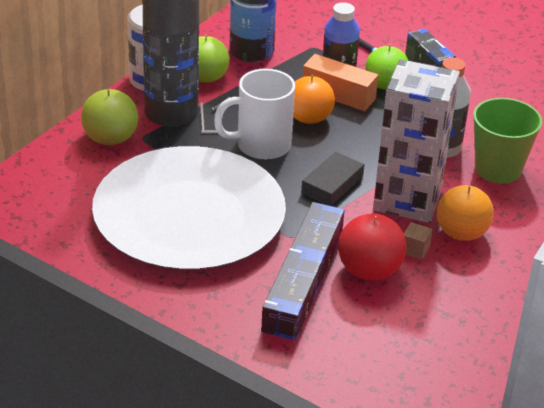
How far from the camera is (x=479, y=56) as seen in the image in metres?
2.064

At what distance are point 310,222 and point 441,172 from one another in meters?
0.193

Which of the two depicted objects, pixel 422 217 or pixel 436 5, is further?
pixel 436 5

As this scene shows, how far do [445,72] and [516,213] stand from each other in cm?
22.5

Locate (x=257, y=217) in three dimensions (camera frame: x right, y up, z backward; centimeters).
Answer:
(-1.8, -1.7, -173.0)

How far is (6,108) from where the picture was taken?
209.5 cm

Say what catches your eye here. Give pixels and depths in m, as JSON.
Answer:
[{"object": "bottle", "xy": [342, 36], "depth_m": 1.950}, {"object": "box", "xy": [332, 178], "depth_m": 1.778}]

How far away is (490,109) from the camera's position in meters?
1.828

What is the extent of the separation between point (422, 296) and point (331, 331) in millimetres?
131

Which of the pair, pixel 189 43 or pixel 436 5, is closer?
pixel 189 43

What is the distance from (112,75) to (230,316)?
819mm

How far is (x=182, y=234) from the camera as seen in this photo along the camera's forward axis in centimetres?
170.7

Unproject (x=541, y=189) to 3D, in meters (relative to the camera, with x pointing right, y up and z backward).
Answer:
(0.360, 0.019, -1.814)

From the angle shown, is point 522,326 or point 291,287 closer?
point 522,326

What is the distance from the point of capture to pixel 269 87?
1.852 meters

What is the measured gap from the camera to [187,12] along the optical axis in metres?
1.784

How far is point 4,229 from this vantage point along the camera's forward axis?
1.706 meters

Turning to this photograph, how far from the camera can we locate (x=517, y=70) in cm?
203.8
